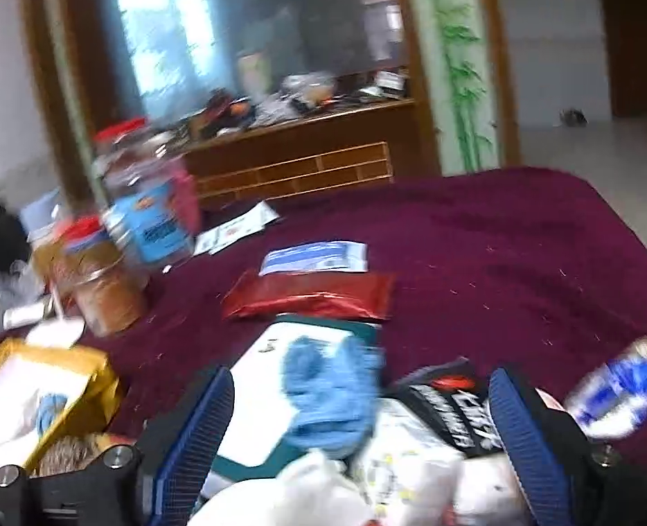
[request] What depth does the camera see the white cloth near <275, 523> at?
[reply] 16.4 centimeters
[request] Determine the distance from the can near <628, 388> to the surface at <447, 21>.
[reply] 125.6 centimeters
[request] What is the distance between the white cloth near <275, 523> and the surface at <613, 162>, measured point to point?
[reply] 337.0 centimeters
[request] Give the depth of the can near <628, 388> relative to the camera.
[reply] 19.8 centimeters
